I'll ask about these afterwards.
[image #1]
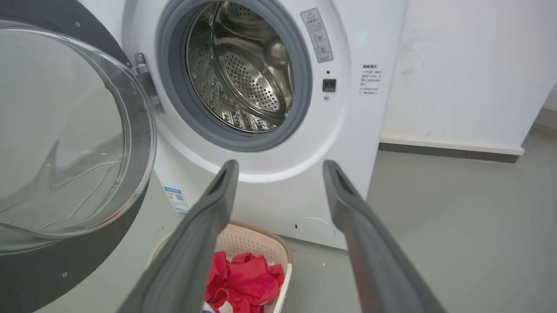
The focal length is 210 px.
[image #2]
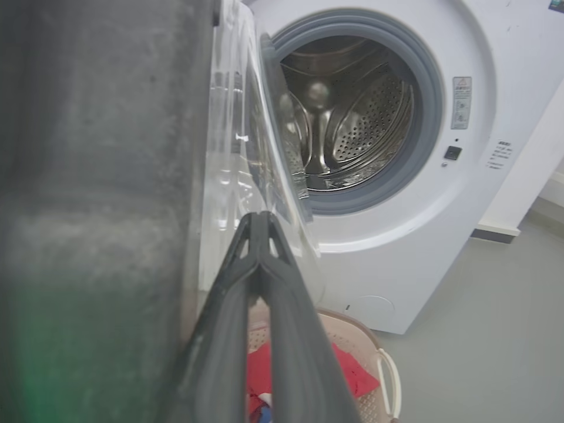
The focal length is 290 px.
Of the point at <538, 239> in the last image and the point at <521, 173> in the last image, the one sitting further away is the point at <538, 239> in the last image.
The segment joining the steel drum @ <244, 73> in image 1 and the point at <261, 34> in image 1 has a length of 157mm.
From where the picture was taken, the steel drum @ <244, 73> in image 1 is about 818mm away.
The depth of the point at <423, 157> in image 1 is 971mm.
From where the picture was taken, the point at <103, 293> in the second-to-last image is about 579mm away.
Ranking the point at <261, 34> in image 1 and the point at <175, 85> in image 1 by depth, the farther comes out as the point at <261, 34> in image 1.
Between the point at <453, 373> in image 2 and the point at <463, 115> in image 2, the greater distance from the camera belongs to the point at <453, 373> in image 2.
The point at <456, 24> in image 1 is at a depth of 704mm.
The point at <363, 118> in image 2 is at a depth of 879mm.
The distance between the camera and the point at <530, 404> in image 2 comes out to 671mm.
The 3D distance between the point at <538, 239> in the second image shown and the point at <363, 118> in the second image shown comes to 1128mm.
